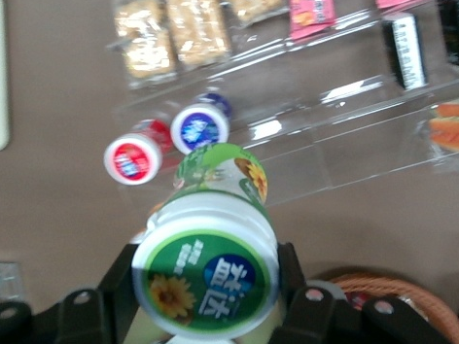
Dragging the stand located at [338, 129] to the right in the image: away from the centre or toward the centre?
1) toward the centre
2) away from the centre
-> 2) away from the centre
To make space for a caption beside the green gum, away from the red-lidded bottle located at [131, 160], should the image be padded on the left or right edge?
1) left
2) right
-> 2) right
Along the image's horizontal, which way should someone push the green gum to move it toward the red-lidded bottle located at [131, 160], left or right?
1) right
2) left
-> 2) left
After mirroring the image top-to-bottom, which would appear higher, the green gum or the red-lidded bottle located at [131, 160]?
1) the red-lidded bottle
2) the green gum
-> 2) the green gum
